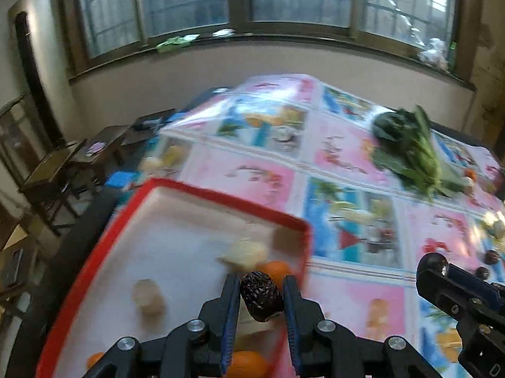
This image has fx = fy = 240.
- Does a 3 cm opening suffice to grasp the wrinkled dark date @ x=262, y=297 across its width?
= yes
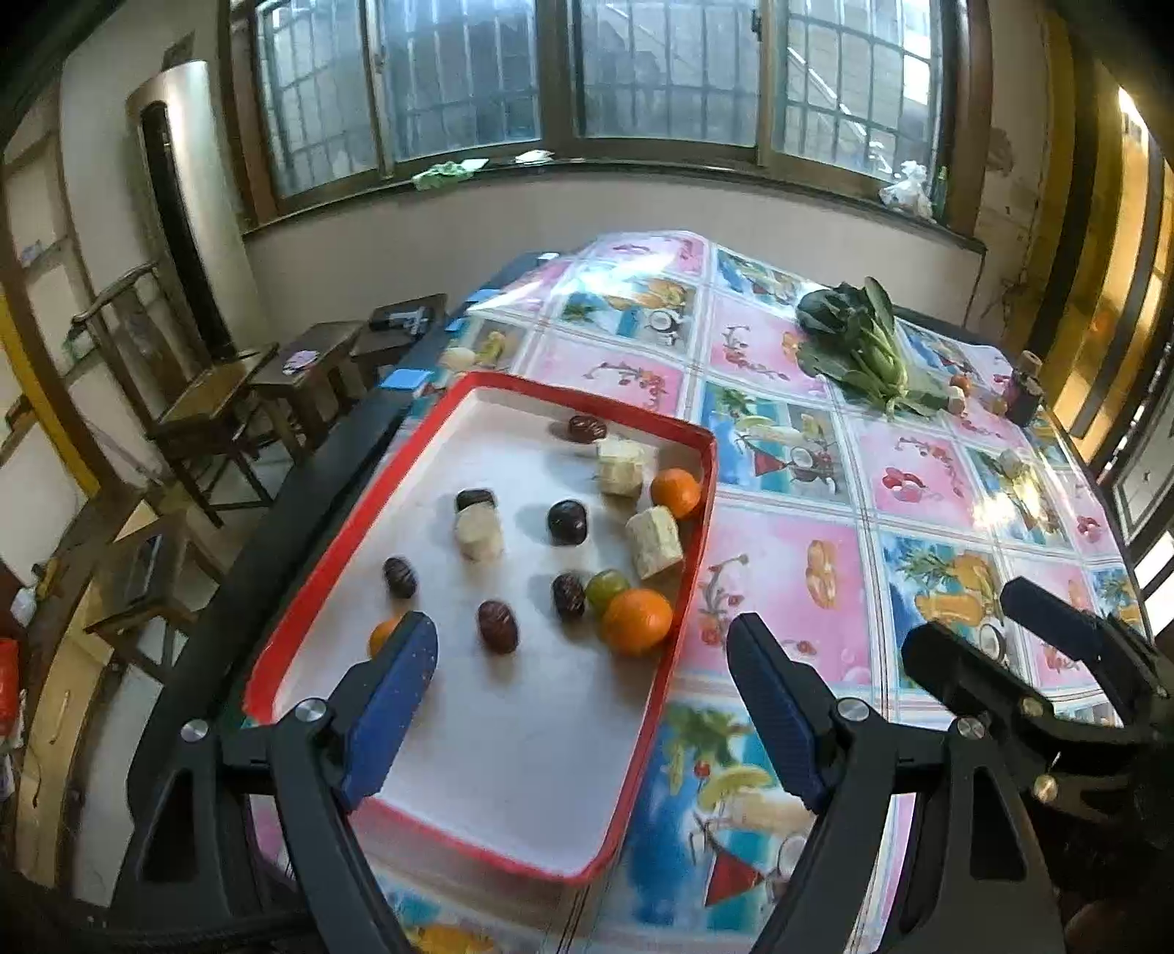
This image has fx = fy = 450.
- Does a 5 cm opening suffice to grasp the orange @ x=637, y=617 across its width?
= yes
